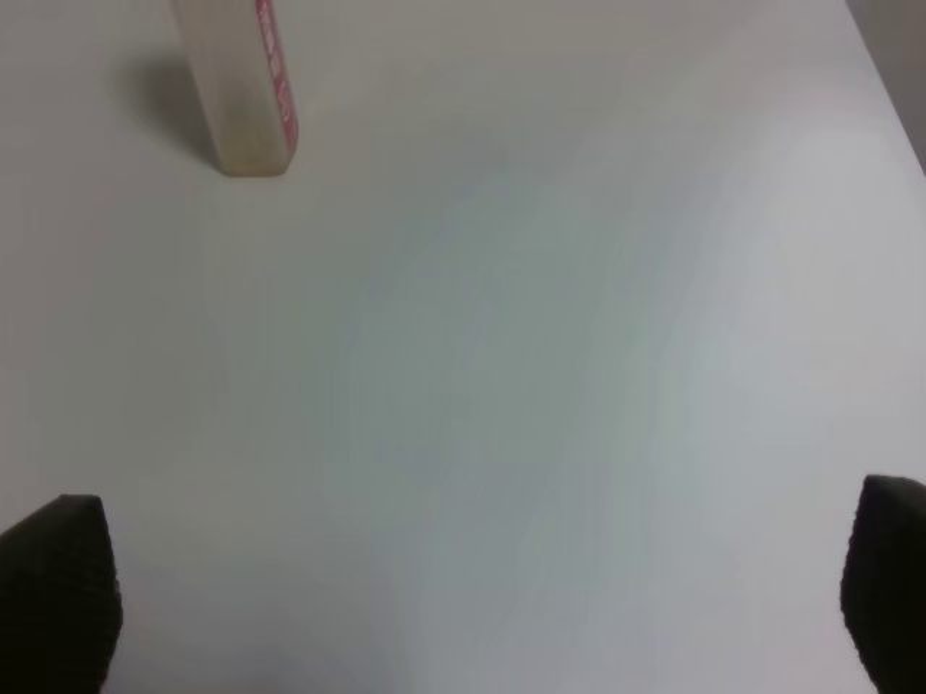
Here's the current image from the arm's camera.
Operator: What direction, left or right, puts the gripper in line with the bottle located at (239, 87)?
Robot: left
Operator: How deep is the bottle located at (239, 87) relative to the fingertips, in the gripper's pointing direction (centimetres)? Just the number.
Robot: 36.8
